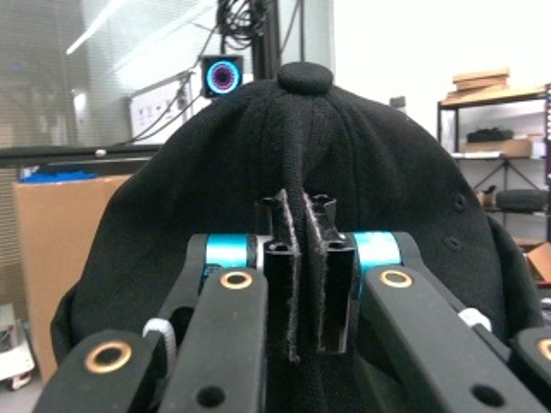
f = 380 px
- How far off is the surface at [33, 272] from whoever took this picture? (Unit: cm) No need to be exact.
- about 144 centimeters
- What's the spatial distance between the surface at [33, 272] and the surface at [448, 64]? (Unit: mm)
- about 3281 millimeters
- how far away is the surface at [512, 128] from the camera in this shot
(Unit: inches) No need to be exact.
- about 113 inches
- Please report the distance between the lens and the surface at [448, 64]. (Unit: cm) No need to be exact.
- about 316 centimeters
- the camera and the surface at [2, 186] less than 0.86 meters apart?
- no
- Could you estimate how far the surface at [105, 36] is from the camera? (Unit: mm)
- about 2208 millimeters
